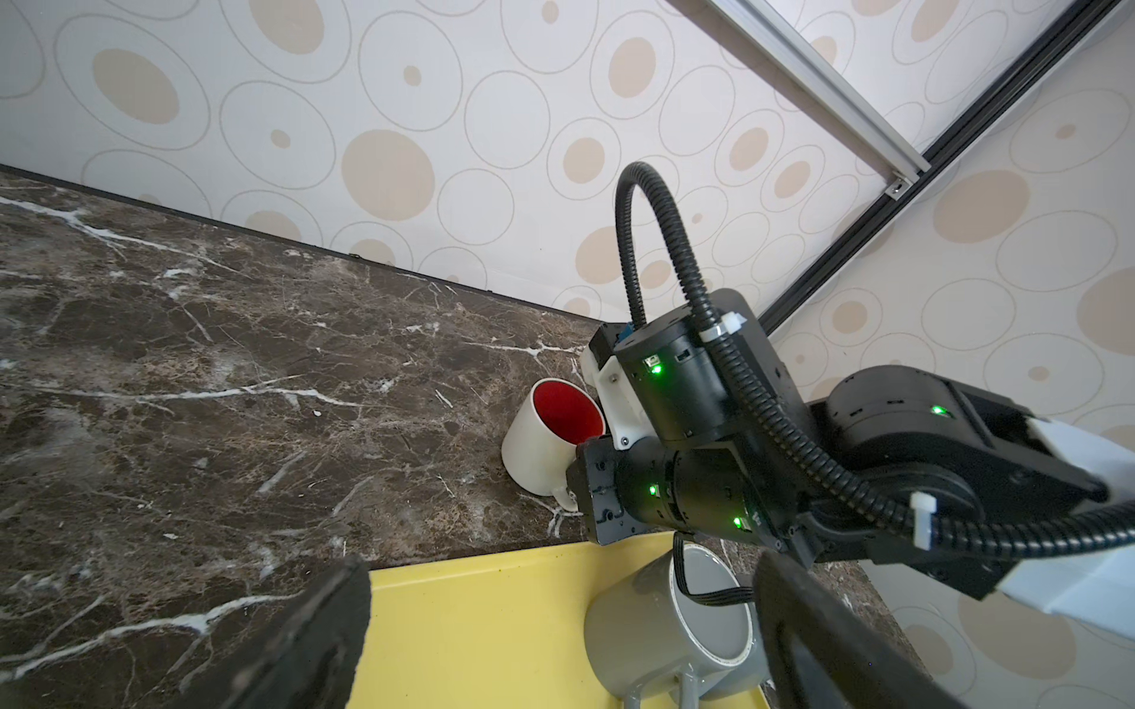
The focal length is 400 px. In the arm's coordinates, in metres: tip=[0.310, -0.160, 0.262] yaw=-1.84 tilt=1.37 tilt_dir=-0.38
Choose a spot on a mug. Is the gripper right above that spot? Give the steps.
Mug: at (547, 442)
Going straight down, the gripper lands: below the image
Error right in the image ≈ 0.079 m
Error up in the image ≈ 0.191 m
Image right, in the arm's axes = (cos(yaw), sin(yaw)) = (cos(-1.84), sin(-1.84)) = (-0.266, -0.964)
Image up, in the arm's axes = (-sin(yaw), cos(yaw)) = (0.964, -0.266)
Move = error right × image right + error up × image up = 0.079 × (-0.266, -0.964) + 0.191 × (0.964, -0.266) = (0.163, -0.127) m
New position = tip + move = (0.310, -0.160) + (0.163, -0.127) = (0.473, -0.287) m
Distance to move = √(0.163² + (-0.127)²) = 0.207 m
Lined up (within 0.02 m)? 0.207 ≥ 0.02, so no
